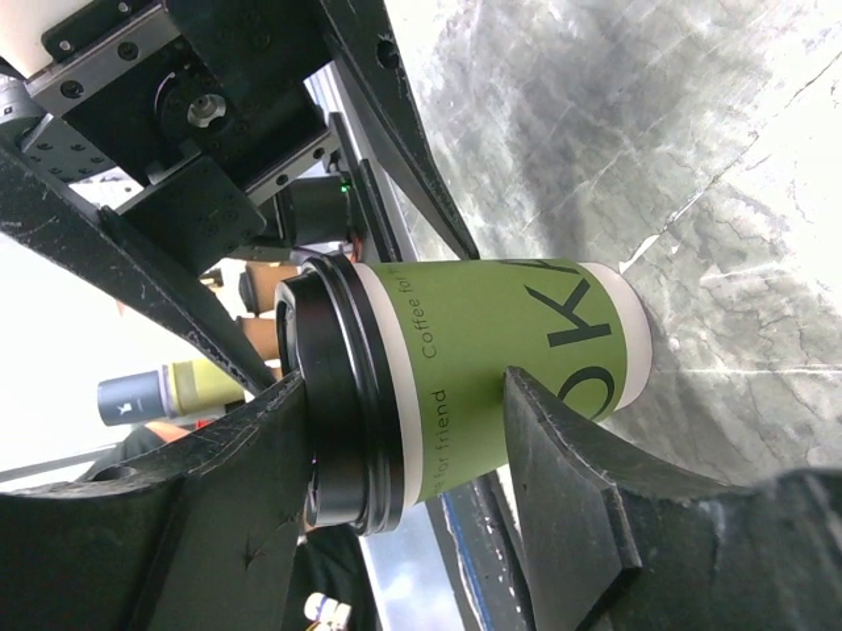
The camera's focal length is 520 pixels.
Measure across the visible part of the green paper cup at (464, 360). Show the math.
Actual size: about 6.9 cm
Edge pixels: (464, 262), (464, 481)
Size in the image = 481 - 262 = 219 px
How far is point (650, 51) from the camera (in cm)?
16.4
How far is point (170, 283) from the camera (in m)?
0.17
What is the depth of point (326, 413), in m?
0.13
